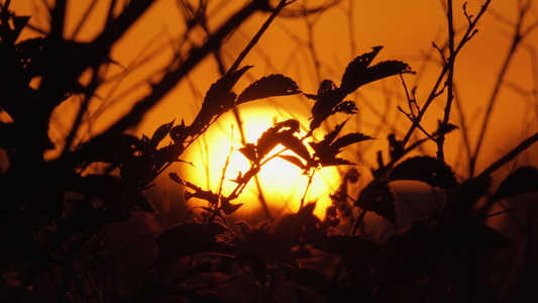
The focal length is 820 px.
The depth of the backlit leaf at pixel (x=425, y=172) is 0.635 m.
The depth of the silhouetted leaf at pixel (x=187, y=241) is 0.634 m.
The depth of the serrated leaf at pixel (x=112, y=193) is 0.579 m.
The distance from the silhouetted leaf at pixel (x=187, y=241) to the serrated leaf at pixel (x=112, y=193) is 0.083 m.
